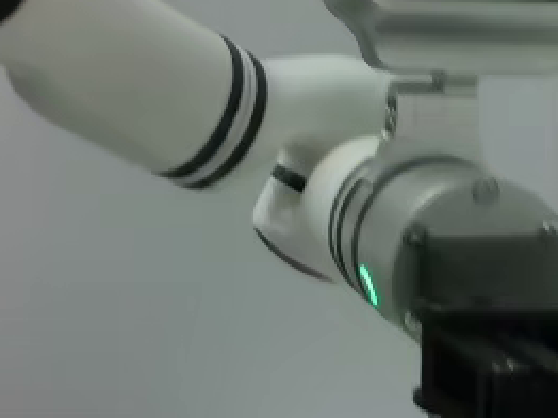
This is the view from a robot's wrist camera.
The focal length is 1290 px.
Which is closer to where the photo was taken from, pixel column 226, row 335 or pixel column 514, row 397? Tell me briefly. Pixel column 514, row 397.
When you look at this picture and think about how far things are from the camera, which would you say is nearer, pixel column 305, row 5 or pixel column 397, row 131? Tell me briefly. Pixel column 397, row 131, I think.
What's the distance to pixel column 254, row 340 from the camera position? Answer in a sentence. The camera is 75.3 cm from pixel column 254, row 340.
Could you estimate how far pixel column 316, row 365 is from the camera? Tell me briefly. Close to 75.4 cm.
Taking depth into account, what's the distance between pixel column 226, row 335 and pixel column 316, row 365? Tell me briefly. Somewhere around 5.5 cm.
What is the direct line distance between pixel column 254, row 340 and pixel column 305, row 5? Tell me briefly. Approximately 19.4 cm.
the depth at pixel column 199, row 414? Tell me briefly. Estimated at 75.9 cm.
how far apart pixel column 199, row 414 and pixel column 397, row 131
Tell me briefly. Close to 35.2 cm.
